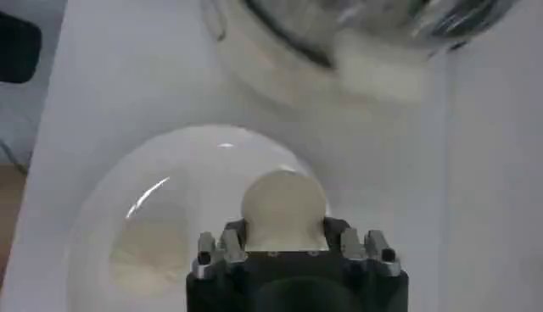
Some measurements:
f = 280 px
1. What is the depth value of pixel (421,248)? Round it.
About 44 centimetres
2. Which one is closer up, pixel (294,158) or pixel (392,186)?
Pixel (294,158)
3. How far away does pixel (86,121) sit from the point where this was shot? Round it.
About 31 centimetres
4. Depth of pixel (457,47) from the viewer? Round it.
About 51 centimetres
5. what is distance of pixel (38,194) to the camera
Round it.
About 29 centimetres
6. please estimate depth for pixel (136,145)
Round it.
About 33 centimetres
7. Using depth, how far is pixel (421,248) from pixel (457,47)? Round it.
About 37 centimetres
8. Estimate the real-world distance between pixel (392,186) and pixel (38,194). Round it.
About 46 centimetres
